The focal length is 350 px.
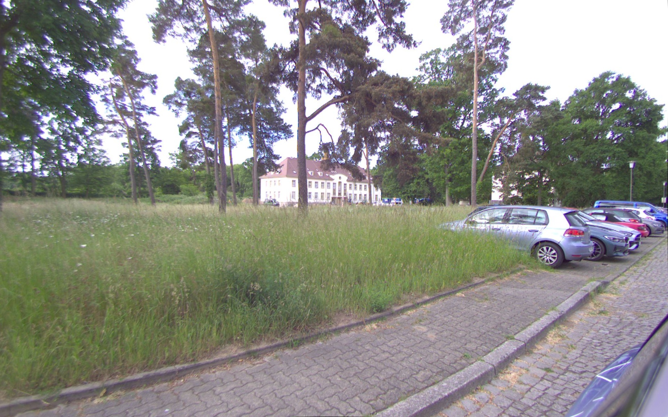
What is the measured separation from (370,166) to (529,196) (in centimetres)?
3367

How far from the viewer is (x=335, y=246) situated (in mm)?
5297

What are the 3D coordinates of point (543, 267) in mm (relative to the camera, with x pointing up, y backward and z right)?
(-1343, -7656, 4755)

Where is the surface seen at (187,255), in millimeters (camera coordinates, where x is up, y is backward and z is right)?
(-606, -4255, -1747)

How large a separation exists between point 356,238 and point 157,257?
290 centimetres

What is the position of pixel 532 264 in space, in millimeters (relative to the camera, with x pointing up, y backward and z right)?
(-1284, -7698, 4530)

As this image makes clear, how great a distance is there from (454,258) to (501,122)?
182 feet

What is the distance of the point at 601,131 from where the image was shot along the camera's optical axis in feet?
220

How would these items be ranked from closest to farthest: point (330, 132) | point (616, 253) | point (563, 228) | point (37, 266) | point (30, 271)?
point (37, 266) < point (30, 271) < point (563, 228) < point (616, 253) < point (330, 132)

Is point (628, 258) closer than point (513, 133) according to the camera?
Yes

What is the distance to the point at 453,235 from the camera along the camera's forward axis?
7526 millimetres

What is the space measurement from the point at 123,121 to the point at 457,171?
49.0 meters

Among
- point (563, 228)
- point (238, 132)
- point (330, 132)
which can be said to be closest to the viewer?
point (563, 228)

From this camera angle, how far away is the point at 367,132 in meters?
15.3

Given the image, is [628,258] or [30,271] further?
[628,258]

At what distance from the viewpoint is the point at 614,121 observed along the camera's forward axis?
6282 centimetres

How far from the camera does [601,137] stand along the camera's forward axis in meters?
67.4

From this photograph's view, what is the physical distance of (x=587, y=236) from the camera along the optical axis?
823cm

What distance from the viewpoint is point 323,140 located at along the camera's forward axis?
1582 cm

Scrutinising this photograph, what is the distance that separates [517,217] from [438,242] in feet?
10.5

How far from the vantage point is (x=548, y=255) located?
8.37 metres

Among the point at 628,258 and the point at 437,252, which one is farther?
the point at 628,258

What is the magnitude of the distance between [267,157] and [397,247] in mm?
51723
